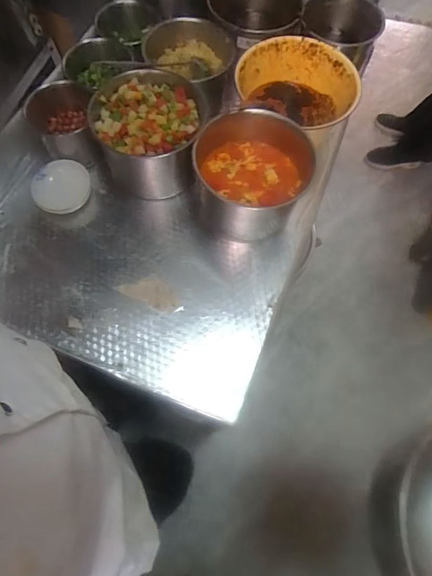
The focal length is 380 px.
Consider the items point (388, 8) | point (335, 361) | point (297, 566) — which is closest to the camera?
point (388, 8)

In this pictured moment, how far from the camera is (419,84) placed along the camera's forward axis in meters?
1.588

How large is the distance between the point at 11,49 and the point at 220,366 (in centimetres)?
115.1

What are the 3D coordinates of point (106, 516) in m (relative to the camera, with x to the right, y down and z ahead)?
(-0.107, 0.223, 0.367)

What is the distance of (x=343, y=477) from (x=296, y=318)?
506 mm

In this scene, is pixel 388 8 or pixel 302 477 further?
pixel 302 477

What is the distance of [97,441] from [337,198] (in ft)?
4.421

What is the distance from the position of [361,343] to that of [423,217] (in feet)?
1.867

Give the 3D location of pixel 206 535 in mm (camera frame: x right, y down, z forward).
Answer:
(-27, 723, 1101)

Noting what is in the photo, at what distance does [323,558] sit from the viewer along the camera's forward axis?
3.468 ft

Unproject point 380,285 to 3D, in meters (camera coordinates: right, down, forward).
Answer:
(0.594, -0.010, 1.359)

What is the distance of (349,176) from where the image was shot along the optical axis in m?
1.496

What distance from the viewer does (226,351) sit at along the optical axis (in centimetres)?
53.4

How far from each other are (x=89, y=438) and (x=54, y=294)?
0.270 metres

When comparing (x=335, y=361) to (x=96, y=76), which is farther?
(x=335, y=361)

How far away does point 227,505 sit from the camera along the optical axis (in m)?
1.131

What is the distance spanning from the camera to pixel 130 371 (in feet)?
1.690

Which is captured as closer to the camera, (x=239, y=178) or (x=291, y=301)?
(x=239, y=178)

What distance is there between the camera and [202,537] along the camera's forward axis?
1.097 m

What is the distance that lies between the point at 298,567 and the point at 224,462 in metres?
0.340

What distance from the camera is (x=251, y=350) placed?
535 mm

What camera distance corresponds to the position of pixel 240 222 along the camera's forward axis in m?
0.539

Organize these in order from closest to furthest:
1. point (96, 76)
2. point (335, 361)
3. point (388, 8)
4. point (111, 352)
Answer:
point (111, 352) < point (96, 76) < point (388, 8) < point (335, 361)
